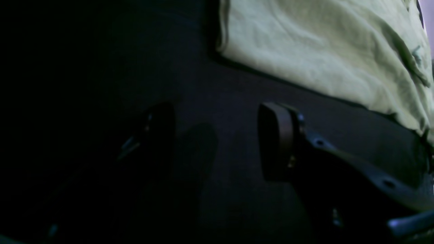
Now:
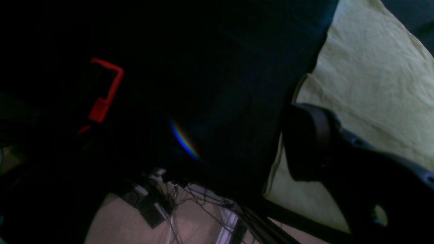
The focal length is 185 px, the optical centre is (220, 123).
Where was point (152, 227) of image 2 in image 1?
out of view
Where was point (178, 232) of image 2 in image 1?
out of view
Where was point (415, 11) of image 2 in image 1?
out of view
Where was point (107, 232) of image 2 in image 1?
out of view
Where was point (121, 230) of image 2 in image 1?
out of view
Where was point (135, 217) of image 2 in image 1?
out of view
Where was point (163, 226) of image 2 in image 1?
out of view
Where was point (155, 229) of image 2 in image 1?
out of view
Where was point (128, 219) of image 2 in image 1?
out of view
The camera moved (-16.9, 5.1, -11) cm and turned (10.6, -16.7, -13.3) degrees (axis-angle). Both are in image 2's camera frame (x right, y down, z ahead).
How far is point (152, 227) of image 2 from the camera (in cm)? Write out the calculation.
Match in image 1: out of view, so can't triangulate
Depth by eye ≈ 78.6 cm
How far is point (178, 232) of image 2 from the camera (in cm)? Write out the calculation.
Match in image 1: out of view, so can't triangulate
Depth by eye ≈ 81.5 cm
